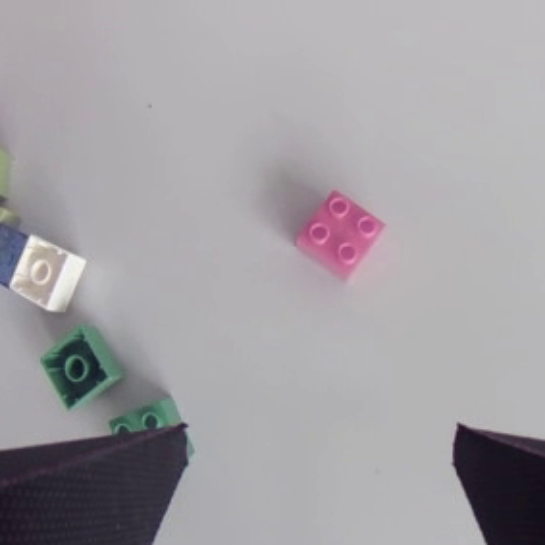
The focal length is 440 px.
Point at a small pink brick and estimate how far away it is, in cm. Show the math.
Pixel: (336, 239)
Edges: (320, 263), (359, 206)
Size in pixels = sqrt((359 - 320)^2 + (263 - 206)^2) = 69 px
Actual size ≈ 3.3 cm
Depth = focal length * actual size / size in pixels = 440 * 3.3 / 69 = 21.0 cm
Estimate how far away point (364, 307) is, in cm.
21.9
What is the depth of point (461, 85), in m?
0.232
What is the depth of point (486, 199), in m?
0.227
